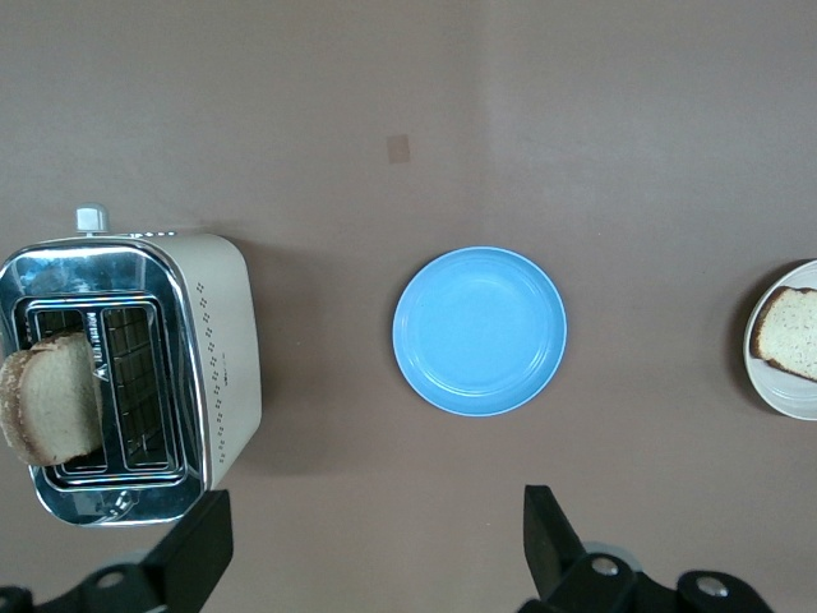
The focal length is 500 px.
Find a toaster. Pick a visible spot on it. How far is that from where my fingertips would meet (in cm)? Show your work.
Where the fingertips would meet: pixel (381, 499), depth ≈ 16.4 cm
Toaster: pixel (160, 300), depth ≈ 39.0 cm
Ahead = object depth - fingertip depth = 39.0 - 16.4 = 22.6 cm
Right of the fingertips ≈ -19.0 cm
Down from the fingertips ≈ -7.1 cm
Total distance = √(ahead² + right² + down²) = √(22.6² + (-19.0)² + (-7.1)²) = 30.4 cm
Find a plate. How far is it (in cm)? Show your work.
Position in the image: (480, 322)
Opposite edges: (393, 331), (566, 331)
Apparent span = 566 - 393 = 173 px
Actual span ≈ 19.8 cm
Depth = focal length × actual span / apparent span = 500 × 19.8 / 173 = 57.2 cm
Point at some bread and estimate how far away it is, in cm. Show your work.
Position in the image: (49, 386)
Opposite edges: (37, 343), (60, 462)
Apparent span = √((60 - 37)² + (462 - 343)²) = 121 px
Actual span ≈ 9.6 cm
Depth = focal length × actual span / apparent span = 500 × 9.6 / 121 = 39.7 cm
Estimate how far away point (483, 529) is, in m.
0.634
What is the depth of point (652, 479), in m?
0.626
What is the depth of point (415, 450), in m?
0.612
